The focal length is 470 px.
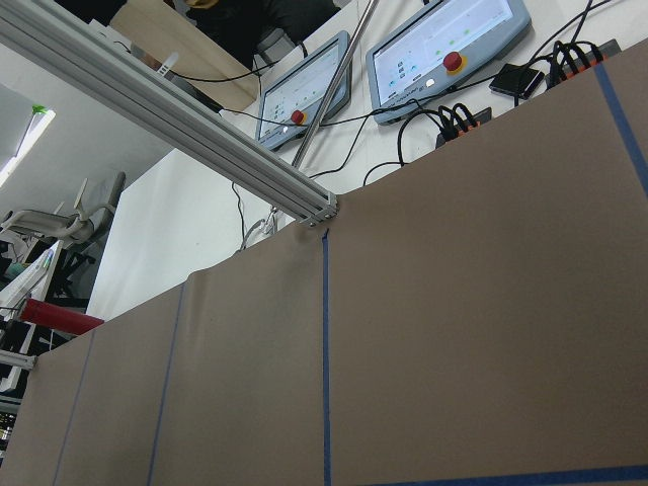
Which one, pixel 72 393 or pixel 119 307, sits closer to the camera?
pixel 72 393

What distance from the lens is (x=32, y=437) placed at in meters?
1.19

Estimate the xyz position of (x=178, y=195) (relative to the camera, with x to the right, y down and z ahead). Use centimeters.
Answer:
(-44.9, -14.0, 143.5)

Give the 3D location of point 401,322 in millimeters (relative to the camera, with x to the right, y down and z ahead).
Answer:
(90, 96, 555)

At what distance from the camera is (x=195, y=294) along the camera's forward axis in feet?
2.98

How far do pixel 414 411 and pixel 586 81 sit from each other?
0.40m

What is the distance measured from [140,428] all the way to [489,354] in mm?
680

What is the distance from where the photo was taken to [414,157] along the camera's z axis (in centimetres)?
79.9

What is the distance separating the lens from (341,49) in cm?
104.0

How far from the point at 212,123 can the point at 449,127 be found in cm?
33.4

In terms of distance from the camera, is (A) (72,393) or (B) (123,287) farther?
(B) (123,287)

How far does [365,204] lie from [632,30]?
418 mm

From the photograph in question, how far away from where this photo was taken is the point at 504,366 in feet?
1.48

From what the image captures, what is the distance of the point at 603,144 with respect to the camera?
471 millimetres

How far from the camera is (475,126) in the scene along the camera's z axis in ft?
2.26

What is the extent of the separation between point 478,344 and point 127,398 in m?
0.75

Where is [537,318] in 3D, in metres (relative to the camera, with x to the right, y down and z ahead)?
(0.203, 0.074, 0.448)

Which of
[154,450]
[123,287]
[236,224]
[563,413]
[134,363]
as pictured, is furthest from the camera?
[123,287]

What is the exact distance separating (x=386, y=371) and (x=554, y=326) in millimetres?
192

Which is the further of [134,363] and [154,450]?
[134,363]

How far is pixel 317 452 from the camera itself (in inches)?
22.20

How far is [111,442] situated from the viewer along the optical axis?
0.91 m

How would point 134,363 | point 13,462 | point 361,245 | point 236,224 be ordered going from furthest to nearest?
point 13,462
point 236,224
point 134,363
point 361,245
